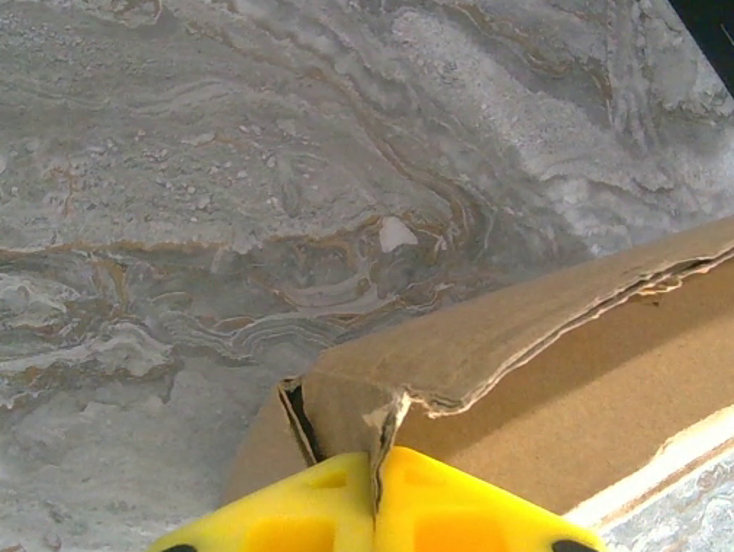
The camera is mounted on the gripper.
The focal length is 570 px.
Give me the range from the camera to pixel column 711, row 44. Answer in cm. Approximately 42.8 centimeters.
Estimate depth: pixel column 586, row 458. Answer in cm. 12.6 centimeters, roughly.
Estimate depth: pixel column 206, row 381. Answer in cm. I'd estimate 24.2 centimeters.
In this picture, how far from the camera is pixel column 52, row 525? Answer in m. Depth: 0.210 meters.
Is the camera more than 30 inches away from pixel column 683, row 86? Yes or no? no
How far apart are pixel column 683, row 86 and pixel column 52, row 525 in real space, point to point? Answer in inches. 18.5 inches
